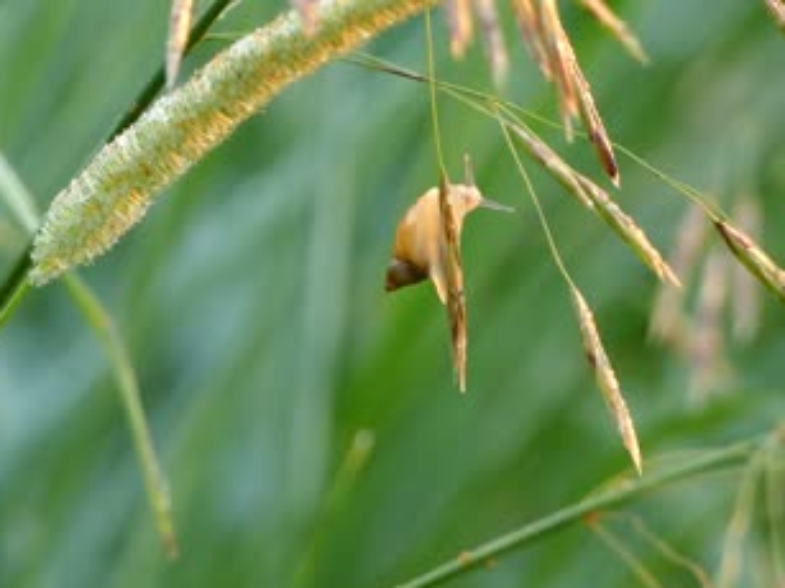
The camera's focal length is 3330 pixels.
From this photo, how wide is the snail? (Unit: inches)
~0.3in

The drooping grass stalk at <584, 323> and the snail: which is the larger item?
the drooping grass stalk

